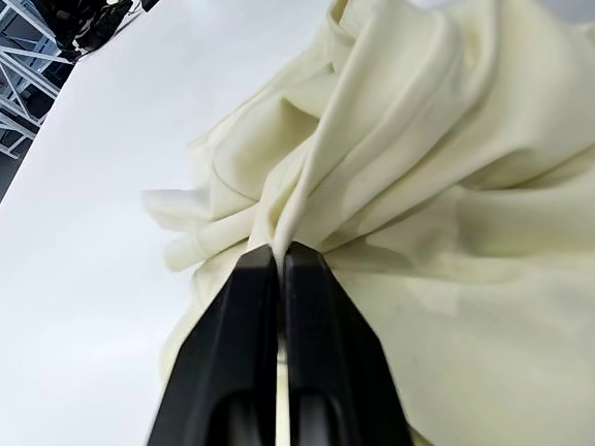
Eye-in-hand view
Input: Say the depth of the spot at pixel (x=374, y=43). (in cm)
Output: 9.3 centimeters.
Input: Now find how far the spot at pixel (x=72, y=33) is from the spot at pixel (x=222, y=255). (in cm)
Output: 79.0 centimeters.
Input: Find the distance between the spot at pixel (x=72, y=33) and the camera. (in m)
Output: 0.677 meters.
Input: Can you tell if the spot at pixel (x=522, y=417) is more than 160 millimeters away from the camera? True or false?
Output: False.
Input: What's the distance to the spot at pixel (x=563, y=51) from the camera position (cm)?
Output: 10.0 centimeters.
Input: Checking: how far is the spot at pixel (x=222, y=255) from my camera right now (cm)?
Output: 15.0 centimeters.
